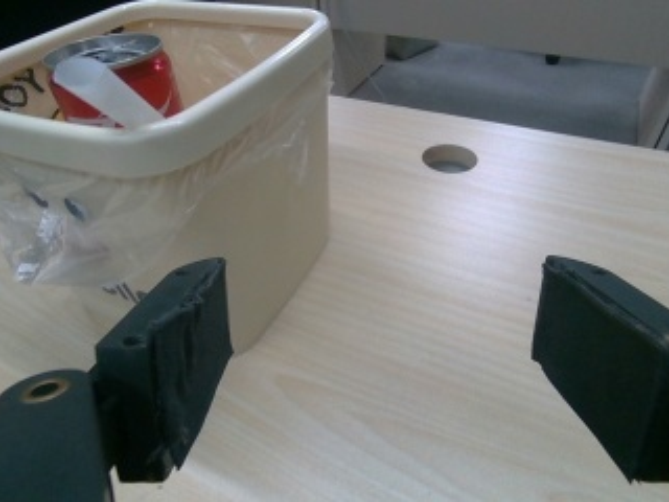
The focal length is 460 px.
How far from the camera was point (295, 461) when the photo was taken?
223 mm

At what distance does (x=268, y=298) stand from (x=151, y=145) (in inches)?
5.10

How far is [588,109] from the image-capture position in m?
1.76

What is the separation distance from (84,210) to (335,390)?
153mm

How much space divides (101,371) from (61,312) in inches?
10.91

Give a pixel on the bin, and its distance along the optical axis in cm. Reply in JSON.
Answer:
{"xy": [254, 210], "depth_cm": 22.4}

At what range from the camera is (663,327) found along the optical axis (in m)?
0.07

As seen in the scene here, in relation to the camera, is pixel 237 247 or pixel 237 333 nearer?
pixel 237 247

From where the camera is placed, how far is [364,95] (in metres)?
1.93

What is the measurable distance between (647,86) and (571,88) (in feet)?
0.91

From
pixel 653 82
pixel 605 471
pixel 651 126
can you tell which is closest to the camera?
pixel 605 471

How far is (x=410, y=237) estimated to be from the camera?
1.100 ft

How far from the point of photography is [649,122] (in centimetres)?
148.1

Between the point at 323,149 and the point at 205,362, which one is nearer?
the point at 205,362

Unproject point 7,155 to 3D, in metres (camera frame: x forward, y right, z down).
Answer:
(0.192, -0.138, -0.040)

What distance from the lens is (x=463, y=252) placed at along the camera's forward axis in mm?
322

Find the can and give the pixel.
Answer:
(122, 72)

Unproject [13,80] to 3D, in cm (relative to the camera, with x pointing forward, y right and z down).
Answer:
(24.6, -17.4, -9.2)

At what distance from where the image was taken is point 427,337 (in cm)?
27.1
